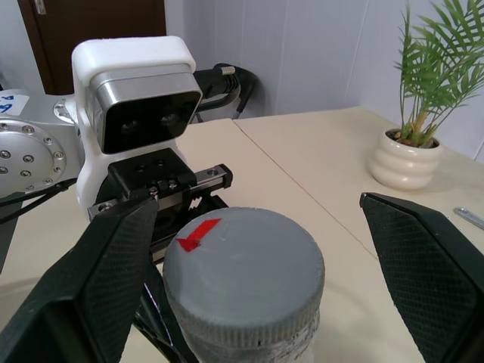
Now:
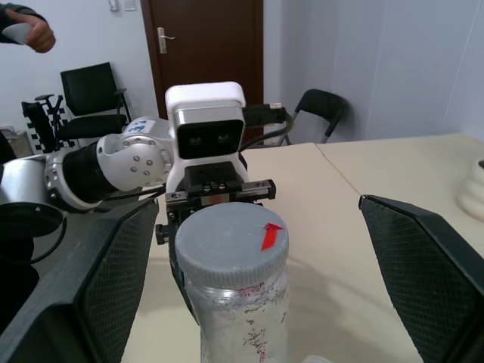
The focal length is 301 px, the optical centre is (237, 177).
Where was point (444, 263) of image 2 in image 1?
on the gripper
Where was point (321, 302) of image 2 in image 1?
hidden
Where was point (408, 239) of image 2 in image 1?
on the gripper
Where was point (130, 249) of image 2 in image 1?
on the gripper
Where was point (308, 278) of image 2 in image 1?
hidden
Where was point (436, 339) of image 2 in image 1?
on the gripper
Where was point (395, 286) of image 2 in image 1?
on the gripper
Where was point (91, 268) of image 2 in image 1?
on the gripper
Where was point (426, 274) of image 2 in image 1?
on the gripper
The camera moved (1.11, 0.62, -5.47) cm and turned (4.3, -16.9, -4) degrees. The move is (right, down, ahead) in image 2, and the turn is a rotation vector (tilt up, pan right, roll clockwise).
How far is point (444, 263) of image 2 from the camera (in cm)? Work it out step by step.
In image 1: it moves with the camera, so can't triangulate
Estimated depth ≈ 6.4 cm
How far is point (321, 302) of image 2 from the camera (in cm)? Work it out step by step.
In image 1: hidden, so can't triangulate
Estimated depth ≈ 33.4 cm
